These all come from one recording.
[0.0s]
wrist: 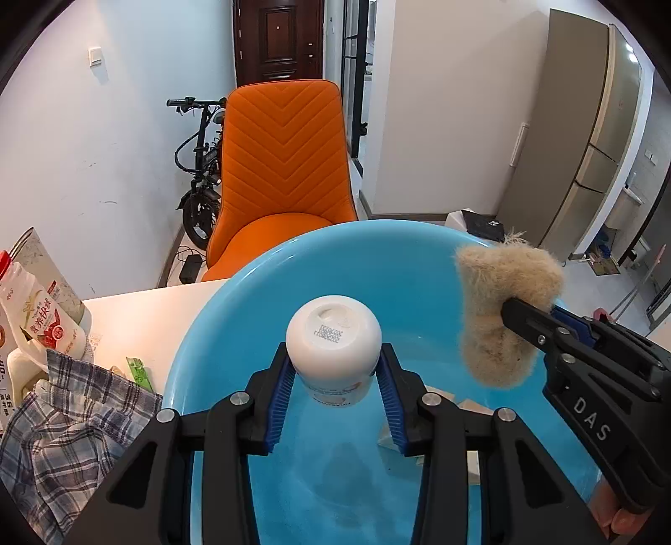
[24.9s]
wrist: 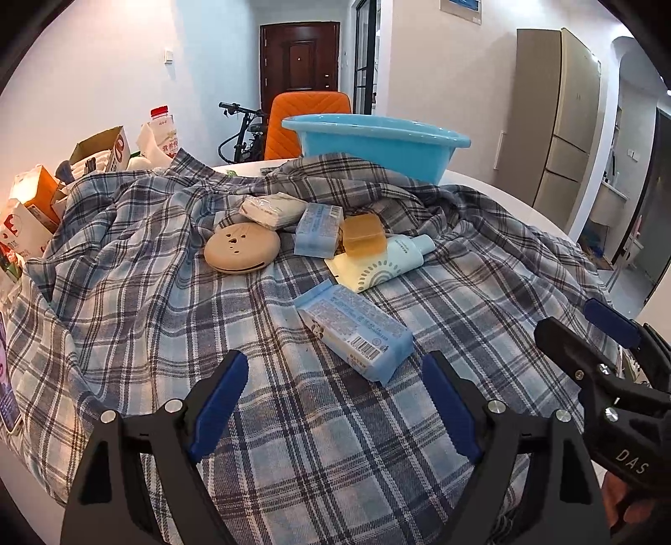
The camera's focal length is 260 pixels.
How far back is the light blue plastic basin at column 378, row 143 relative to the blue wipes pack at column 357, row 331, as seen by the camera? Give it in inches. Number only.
3.7
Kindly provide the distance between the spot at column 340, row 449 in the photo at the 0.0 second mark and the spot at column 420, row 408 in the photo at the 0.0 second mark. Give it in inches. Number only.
6.4
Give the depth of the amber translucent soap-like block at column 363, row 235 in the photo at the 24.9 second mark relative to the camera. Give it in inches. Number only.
9.3
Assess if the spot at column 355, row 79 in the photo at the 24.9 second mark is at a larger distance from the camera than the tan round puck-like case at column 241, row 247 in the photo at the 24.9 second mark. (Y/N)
Y.
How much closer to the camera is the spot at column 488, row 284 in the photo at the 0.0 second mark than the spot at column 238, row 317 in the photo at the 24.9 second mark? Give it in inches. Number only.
3.0
